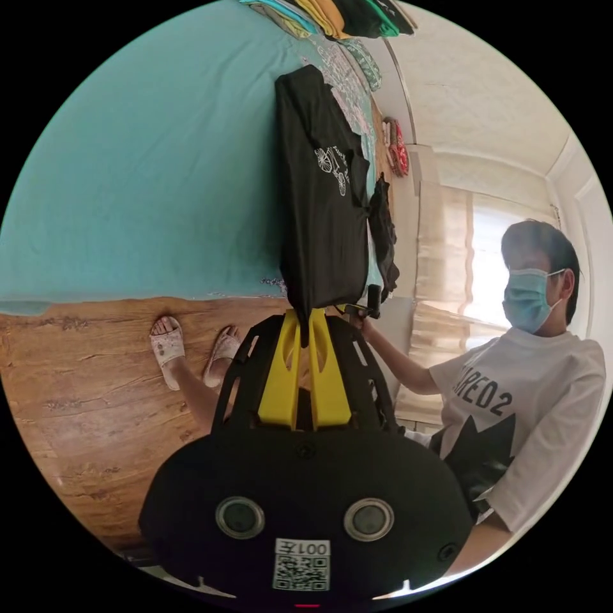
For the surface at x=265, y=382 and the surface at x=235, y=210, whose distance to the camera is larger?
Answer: The surface at x=235, y=210 is further.
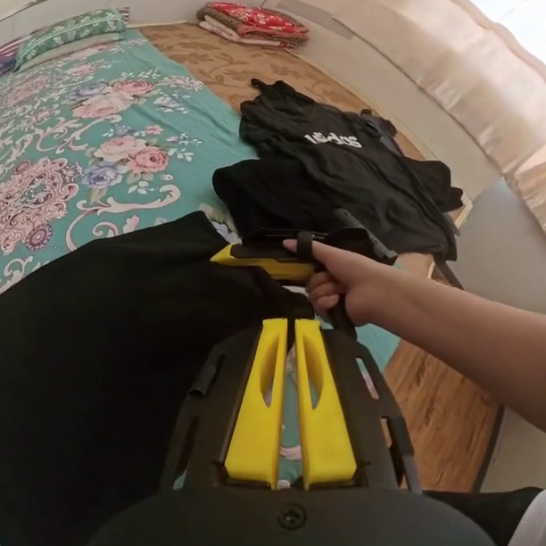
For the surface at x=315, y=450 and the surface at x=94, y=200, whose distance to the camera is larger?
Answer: The surface at x=94, y=200 is further.
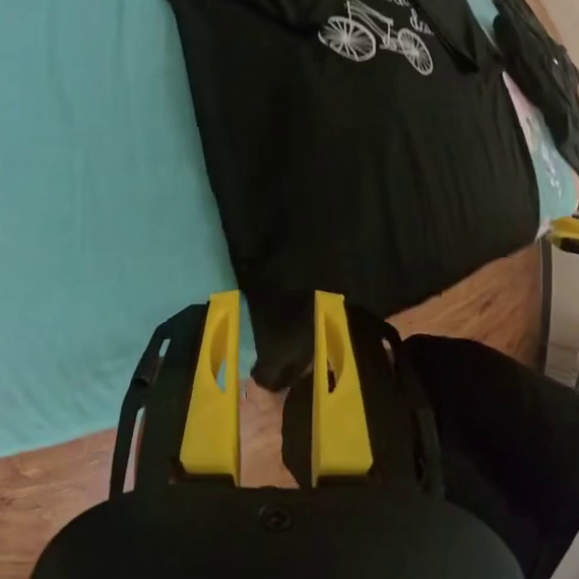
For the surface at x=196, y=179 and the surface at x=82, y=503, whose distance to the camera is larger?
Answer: The surface at x=82, y=503 is further.
